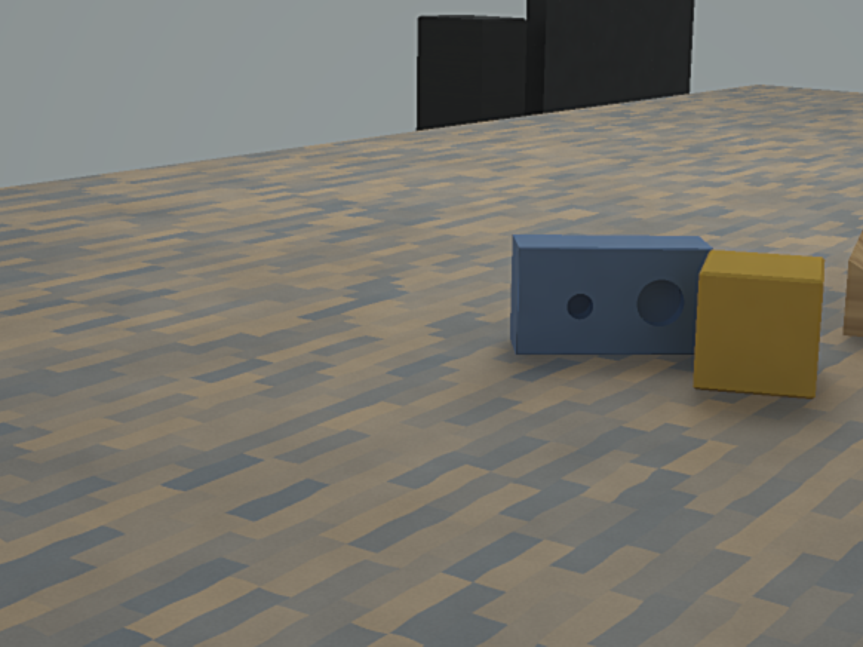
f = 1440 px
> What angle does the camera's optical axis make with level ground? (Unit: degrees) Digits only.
14
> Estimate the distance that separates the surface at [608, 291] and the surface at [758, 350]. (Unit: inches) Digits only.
2.5
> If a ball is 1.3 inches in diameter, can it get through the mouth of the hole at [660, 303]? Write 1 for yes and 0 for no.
0
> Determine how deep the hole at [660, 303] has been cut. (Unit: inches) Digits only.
0.2
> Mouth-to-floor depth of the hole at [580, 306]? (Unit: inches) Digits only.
0.3
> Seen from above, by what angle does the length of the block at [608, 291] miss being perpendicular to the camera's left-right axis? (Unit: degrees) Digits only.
88
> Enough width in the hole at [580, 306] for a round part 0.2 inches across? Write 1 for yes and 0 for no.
1
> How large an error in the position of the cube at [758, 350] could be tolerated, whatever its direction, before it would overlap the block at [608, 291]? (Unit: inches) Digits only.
0.2
